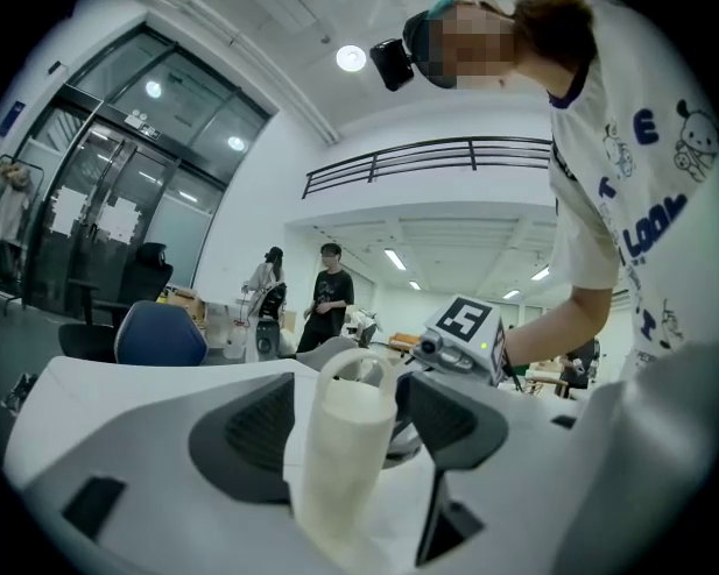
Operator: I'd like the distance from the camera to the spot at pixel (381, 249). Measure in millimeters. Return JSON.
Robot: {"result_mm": 4298}
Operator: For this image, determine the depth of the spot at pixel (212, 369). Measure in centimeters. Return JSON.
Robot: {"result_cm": 35.9}
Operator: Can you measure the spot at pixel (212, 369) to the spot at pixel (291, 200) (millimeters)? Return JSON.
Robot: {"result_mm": 3623}
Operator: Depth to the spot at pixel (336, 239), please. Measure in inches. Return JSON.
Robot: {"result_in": 167.7}
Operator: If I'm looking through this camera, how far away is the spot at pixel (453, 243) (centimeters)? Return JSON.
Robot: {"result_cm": 314.2}
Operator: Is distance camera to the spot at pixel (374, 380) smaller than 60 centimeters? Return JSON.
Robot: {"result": false}
